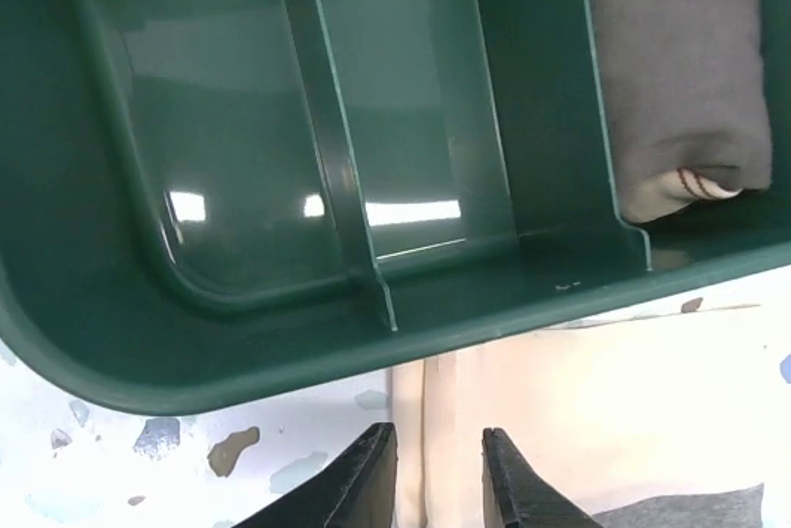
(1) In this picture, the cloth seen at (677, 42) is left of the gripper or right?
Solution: right
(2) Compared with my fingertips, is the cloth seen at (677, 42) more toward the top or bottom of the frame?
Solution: top
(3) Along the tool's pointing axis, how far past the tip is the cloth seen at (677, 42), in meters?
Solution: 0.066
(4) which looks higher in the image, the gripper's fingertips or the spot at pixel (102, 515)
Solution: the gripper's fingertips
